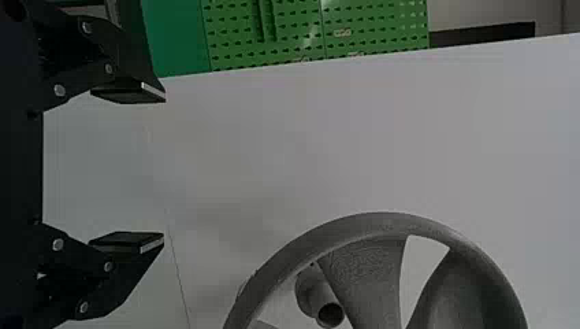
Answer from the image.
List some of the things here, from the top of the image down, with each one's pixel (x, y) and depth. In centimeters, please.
- green pegboard: [353, 28]; 119.6 cm
- green pegboard: [240, 33]; 113.6 cm
- gray metal wheel: [359, 255]; 24.6 cm

